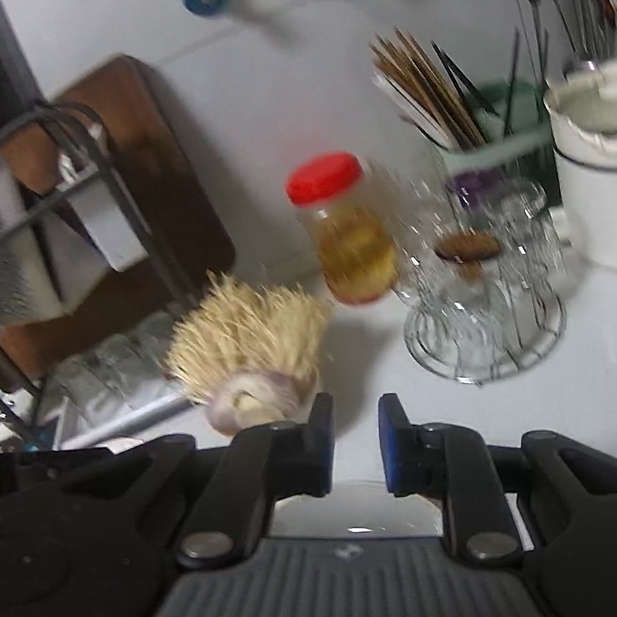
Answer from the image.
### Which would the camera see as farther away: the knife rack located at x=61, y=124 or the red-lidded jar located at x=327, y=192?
red-lidded jar

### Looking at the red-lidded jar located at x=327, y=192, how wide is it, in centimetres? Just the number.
8

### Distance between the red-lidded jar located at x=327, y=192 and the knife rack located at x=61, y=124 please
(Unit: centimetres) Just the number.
30

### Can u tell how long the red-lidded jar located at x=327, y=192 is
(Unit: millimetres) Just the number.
187

